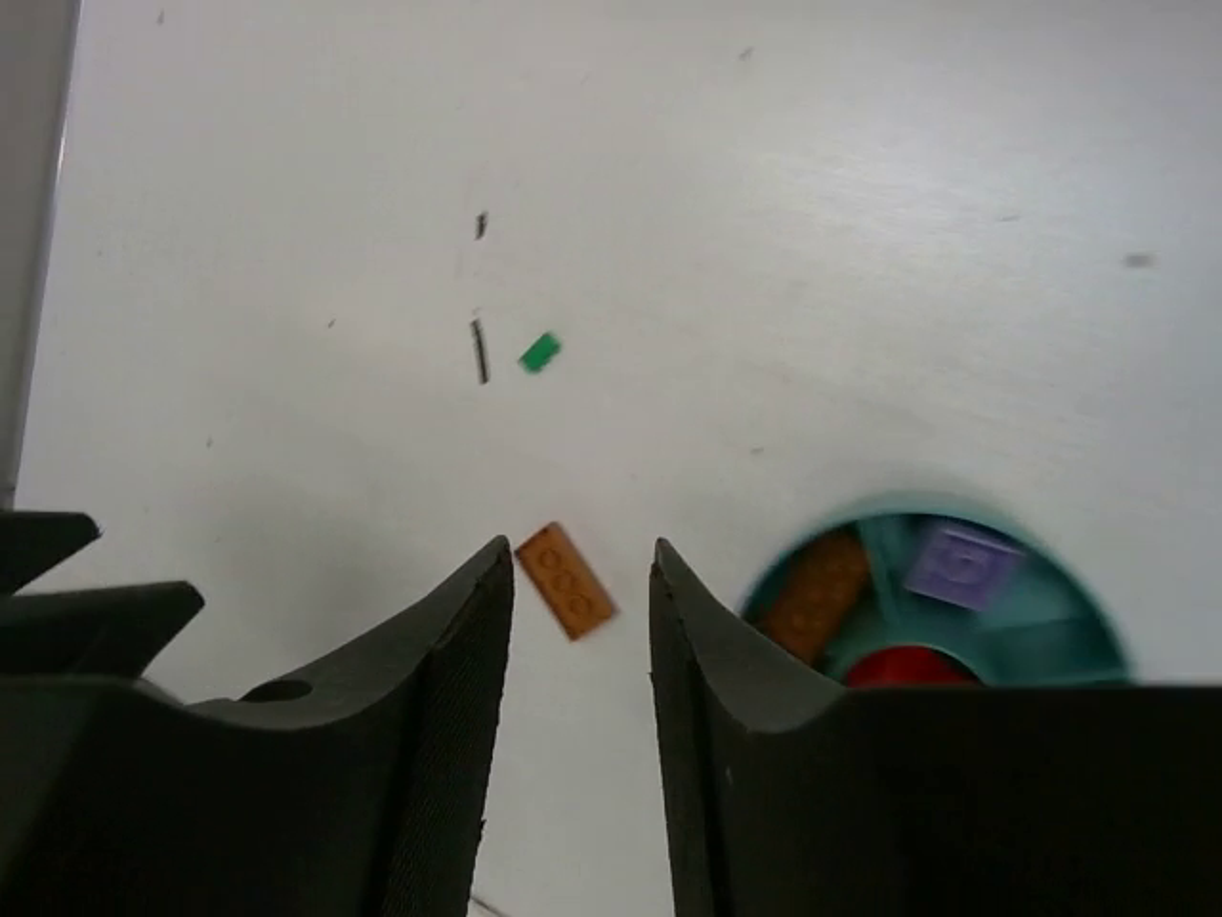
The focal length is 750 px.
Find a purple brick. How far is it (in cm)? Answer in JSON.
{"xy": [965, 568], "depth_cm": 29.6}
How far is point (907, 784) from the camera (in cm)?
3.2
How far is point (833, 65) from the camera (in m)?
0.36
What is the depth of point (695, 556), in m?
0.41
